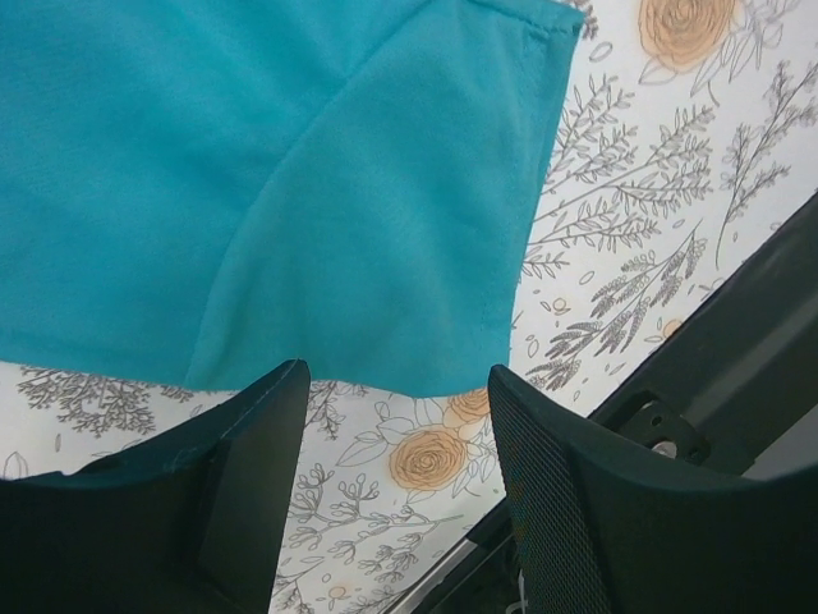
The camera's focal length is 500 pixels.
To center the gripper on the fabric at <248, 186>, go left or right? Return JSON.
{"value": "left"}
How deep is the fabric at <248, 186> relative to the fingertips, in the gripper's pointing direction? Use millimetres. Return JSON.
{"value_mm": 61}
